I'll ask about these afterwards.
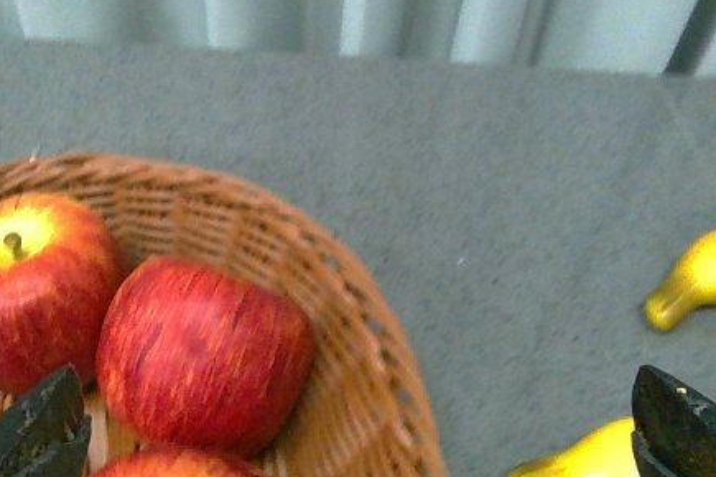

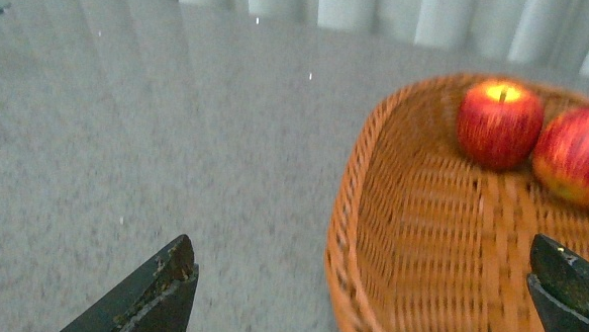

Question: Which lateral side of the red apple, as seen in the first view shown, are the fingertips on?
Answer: Right

